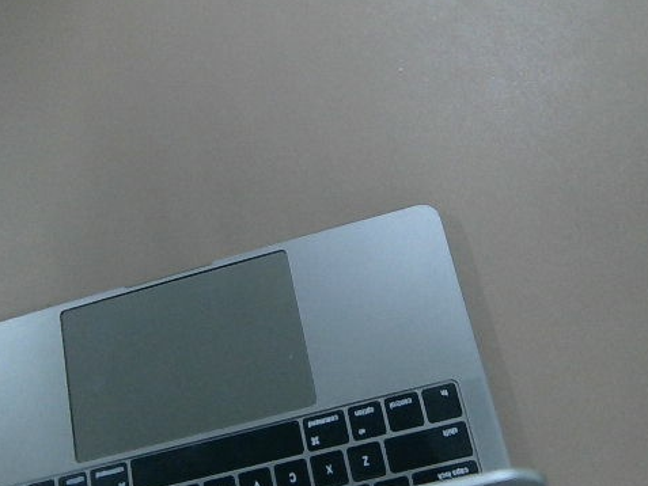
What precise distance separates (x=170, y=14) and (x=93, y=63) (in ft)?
0.194

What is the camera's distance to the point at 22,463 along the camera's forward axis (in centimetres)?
34.5

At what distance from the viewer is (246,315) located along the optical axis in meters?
0.337

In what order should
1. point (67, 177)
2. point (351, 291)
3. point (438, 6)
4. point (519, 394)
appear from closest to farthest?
point (519, 394), point (351, 291), point (438, 6), point (67, 177)

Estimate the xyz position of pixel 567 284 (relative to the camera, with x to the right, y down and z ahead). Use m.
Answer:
(0.123, 0.021, 0.314)

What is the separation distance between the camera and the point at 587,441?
0.963 ft

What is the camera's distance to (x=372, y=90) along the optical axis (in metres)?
0.364

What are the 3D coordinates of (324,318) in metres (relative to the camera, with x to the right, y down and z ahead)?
(0.000, 0.039, 0.327)

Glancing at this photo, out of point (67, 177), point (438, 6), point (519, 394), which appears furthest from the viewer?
point (67, 177)

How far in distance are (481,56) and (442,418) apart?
20.1 centimetres

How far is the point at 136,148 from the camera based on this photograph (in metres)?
0.389

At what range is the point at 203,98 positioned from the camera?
0.388 m

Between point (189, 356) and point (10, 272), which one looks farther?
point (10, 272)

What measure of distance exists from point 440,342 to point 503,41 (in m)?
0.174

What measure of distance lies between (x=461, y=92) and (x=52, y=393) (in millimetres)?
282

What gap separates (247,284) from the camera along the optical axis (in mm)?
342

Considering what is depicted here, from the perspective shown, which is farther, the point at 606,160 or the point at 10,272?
the point at 10,272

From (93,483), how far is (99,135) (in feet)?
0.676

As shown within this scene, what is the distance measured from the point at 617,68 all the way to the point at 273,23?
20.0cm

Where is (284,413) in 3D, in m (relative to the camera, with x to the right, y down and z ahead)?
(-0.020, 0.087, 0.319)

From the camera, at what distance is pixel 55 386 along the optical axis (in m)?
0.352

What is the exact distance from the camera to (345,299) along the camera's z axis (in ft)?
1.074

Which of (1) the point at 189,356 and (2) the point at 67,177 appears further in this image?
(2) the point at 67,177
